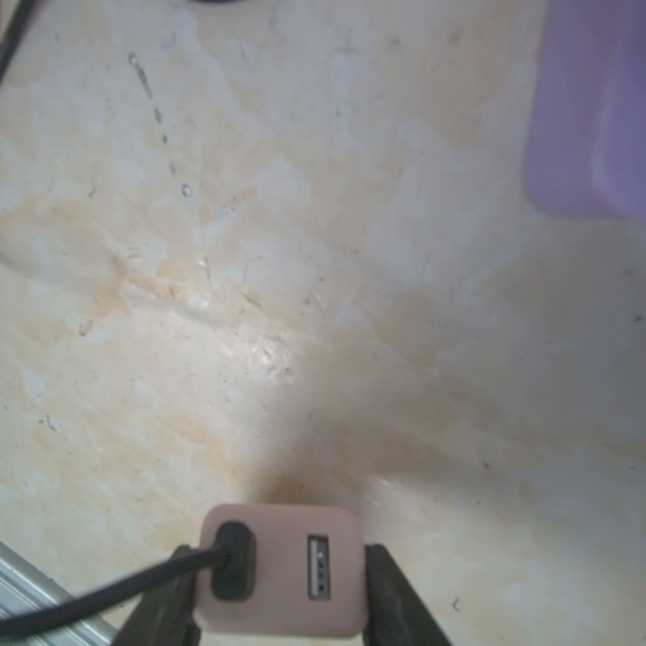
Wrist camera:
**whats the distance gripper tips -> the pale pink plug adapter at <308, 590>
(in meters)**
around 0.016 m

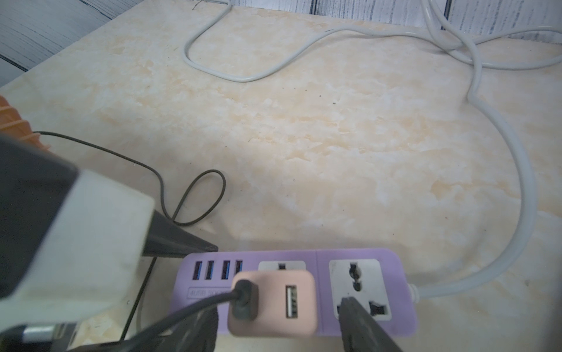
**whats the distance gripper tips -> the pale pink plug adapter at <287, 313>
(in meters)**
around 0.013 m

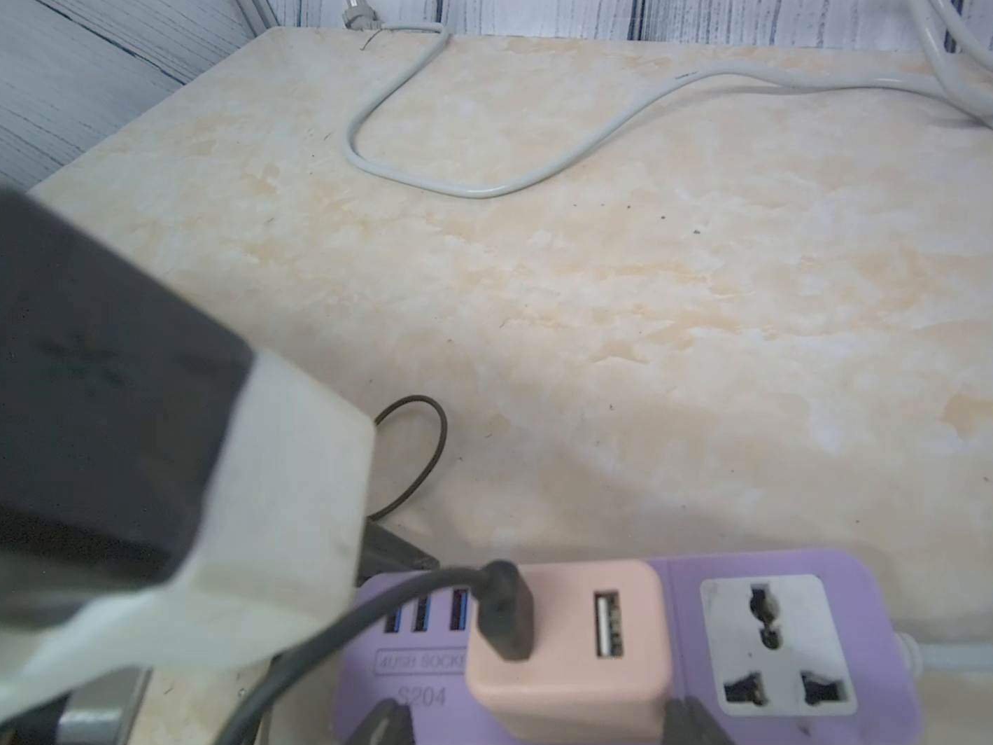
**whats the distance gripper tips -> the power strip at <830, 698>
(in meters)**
around 0.070 m

